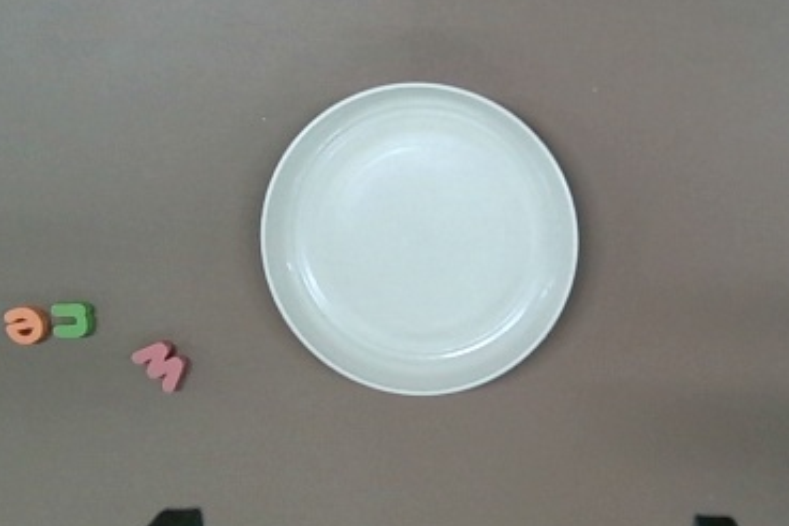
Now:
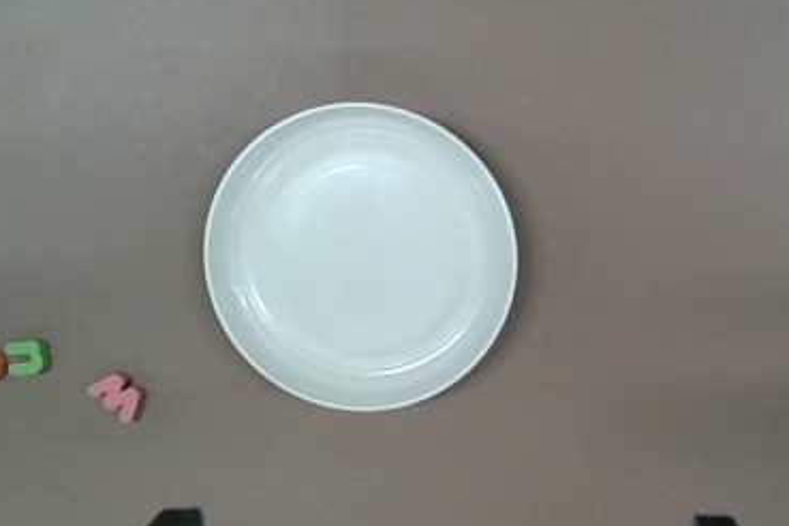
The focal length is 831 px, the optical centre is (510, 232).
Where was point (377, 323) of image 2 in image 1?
[430, 307]
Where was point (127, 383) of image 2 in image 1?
[171, 352]
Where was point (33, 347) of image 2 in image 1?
[78, 310]
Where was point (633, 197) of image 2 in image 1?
[697, 196]
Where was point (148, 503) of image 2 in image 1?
[185, 476]
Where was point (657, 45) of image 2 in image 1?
[732, 44]
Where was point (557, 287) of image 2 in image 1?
[613, 281]
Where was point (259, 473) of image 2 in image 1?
[300, 450]
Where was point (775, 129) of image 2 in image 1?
out of view
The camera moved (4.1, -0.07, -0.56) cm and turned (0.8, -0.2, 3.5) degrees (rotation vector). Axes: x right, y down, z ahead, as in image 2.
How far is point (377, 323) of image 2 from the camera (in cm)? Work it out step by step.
Same point in image 1: (430, 307)
Lens distortion: small
Corrected for the turn = (430, 307) rotated by (-0.8, 0.2, -3.5) degrees = (438, 323)
Disparity in x = 438 - 377 = 61 px
Pixels from centre = 438 - 510 = -72 px
Depth = (focal length × move right - pixels from centre × move ahead) / disparity = (831 × 4.1 - (-72) × (-0.56)) / 61 = (3407.1 - 40.32) / 61 = 3366.78 / 61 = 55.2 cm
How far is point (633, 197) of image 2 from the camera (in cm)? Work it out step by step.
Same point in image 1: (697, 196)
Lens distortion: small
Corrected for the turn = (697, 196) rotated by (-0.8, 0.2, -3.5) degrees = (698, 196)
Disparity in x = 698 - 633 = 65 px
Pixels from centre = 698 - 510 = 188 px
Depth = (focal length × move right - pixels from centre × move ahead) / disparity = (831 × 4.1 - 188 × (-0.56)) / 65 = (3407.1 - (-105.28)) / 65 = 3512.38 / 65 = 54.0 cm
